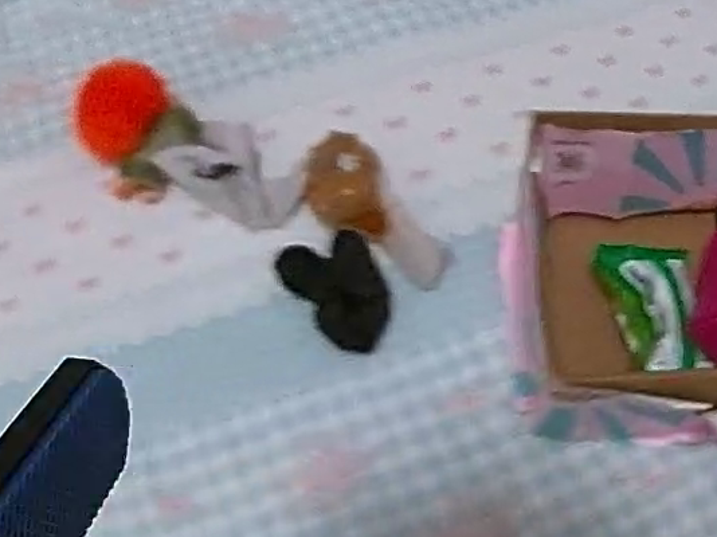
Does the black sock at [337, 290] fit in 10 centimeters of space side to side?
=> Yes
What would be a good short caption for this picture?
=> Small soft items lie scattered beside an open cardboard box on a patterned cloth.
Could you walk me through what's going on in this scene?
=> A few soft-looking items, including a fuzzy bright orange ball, a brown rounded piece and a black one, are loosely grouped on a pale patterned cloth. To the right is an open cardboard box with pink and teal decoration, holding a green and white packet and something bright pink. A dark blue gripper finger pokes in at the lower left, and the picture is a bit blurry.
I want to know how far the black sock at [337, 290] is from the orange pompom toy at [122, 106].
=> 20.1 centimeters
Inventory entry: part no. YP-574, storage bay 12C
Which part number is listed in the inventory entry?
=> YP-574
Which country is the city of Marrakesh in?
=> Marrakesh is in Morocco.
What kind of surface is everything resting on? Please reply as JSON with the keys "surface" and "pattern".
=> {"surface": "fabric, like a bedsheet or cover", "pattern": "pale blue checks and white bands with small pink marks"}
